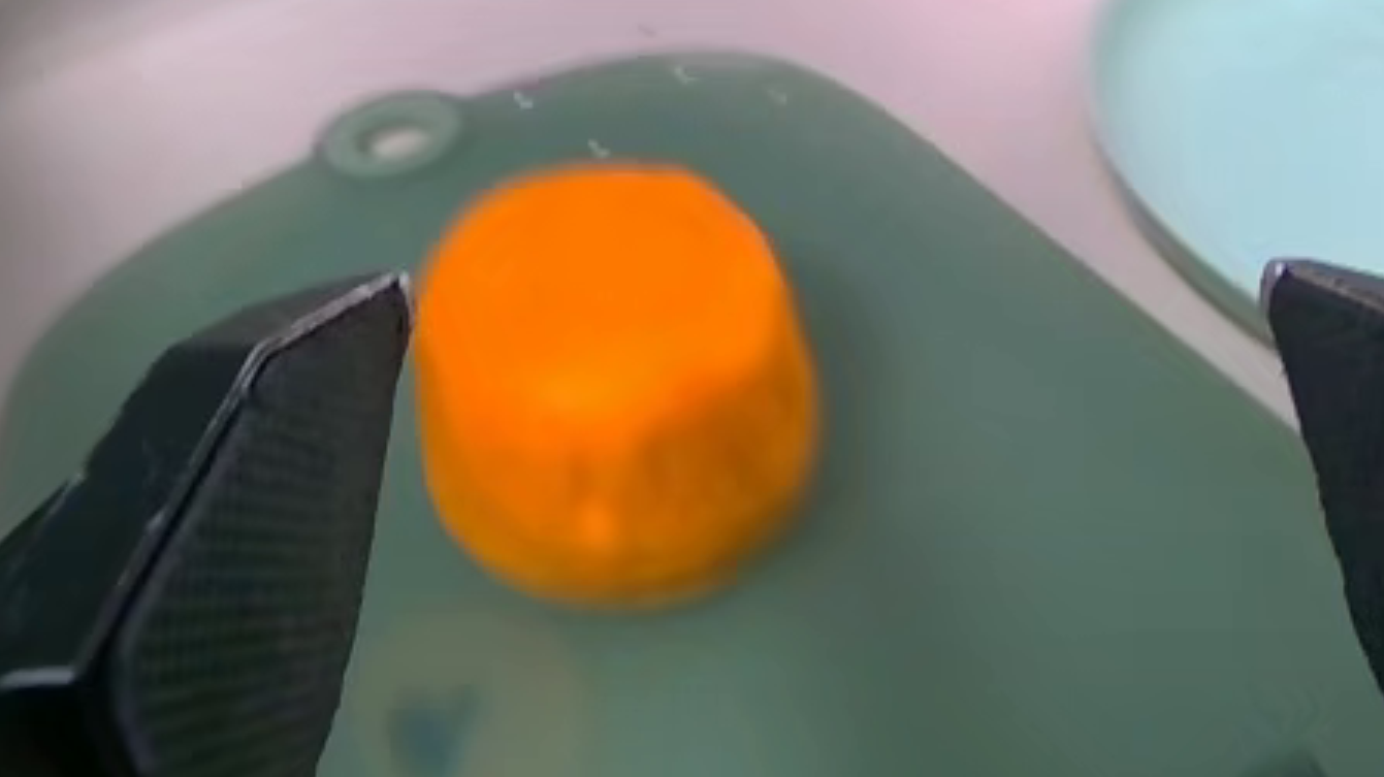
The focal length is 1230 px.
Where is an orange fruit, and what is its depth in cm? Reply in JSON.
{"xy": [617, 394], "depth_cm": 17.0}
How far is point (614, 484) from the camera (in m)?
0.172
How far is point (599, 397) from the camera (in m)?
0.170
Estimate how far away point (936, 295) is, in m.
0.248
